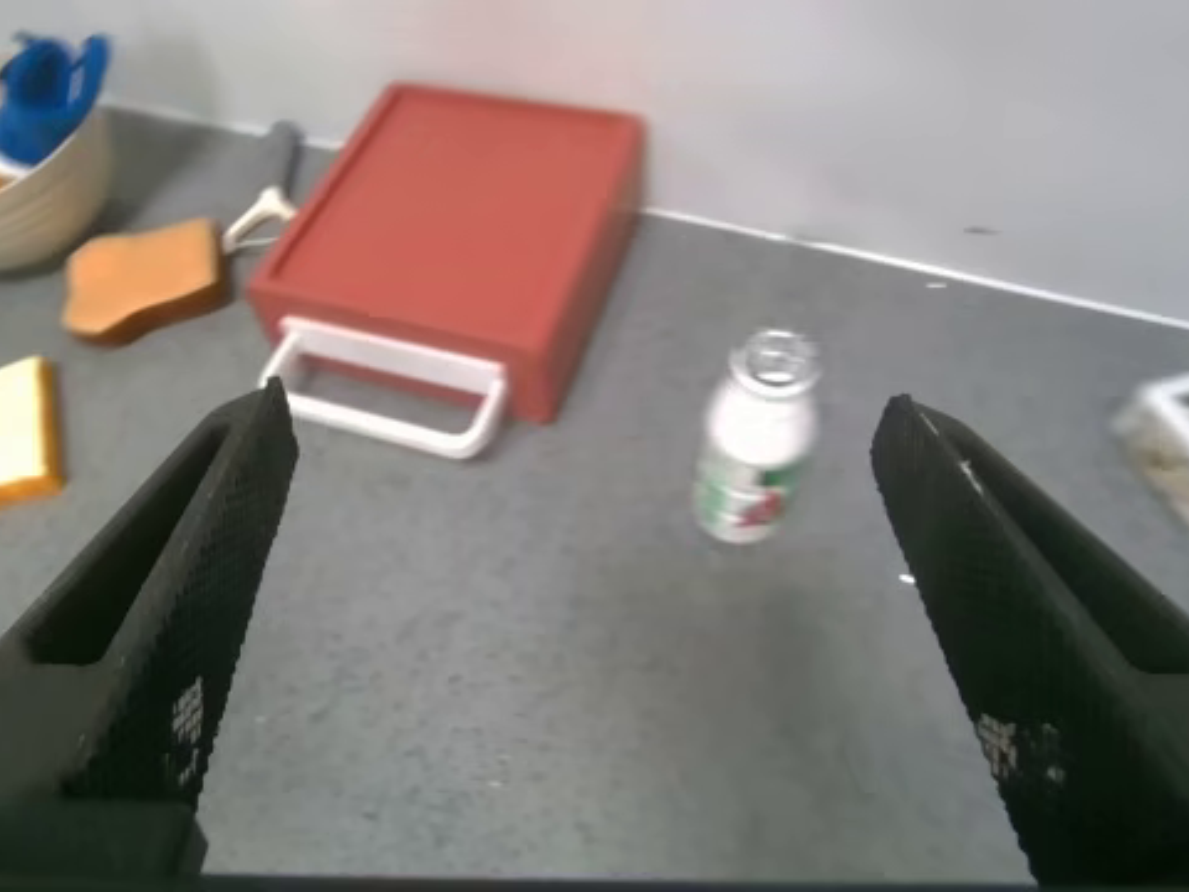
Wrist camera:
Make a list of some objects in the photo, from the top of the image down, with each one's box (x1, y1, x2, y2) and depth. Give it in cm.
red box: [248, 84, 644, 424], 50.2 cm
black handled tool: [220, 121, 302, 255], 66.2 cm
bread slice: [62, 218, 225, 344], 57.6 cm
white bottle: [694, 330, 820, 543], 36.0 cm

